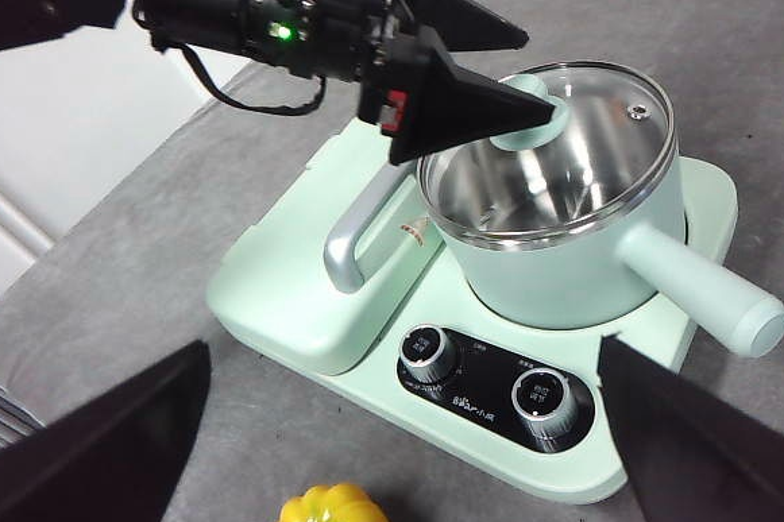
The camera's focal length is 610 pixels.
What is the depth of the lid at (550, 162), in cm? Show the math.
Physical size: about 15.3 cm
Edges: (461, 238), (649, 80)
Size in the image = sqrt((649 - 461)^2 + (238 - 80)^2) = 246 px
Distance = focal length * physical size / size in the image = 610 * 15.3 / 246 = 37.9 cm
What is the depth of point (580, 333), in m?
0.38
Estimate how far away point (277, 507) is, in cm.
44.0
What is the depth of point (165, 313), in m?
0.65
